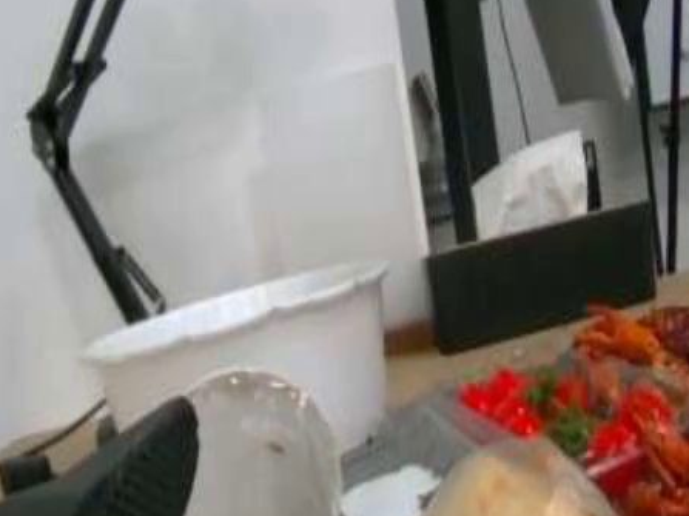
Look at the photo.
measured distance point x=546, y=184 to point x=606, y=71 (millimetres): 626
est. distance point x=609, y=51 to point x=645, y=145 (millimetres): 1299
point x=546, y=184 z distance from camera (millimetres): 777
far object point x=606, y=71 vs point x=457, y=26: point x=606, y=71
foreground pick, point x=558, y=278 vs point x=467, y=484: point x=467, y=484
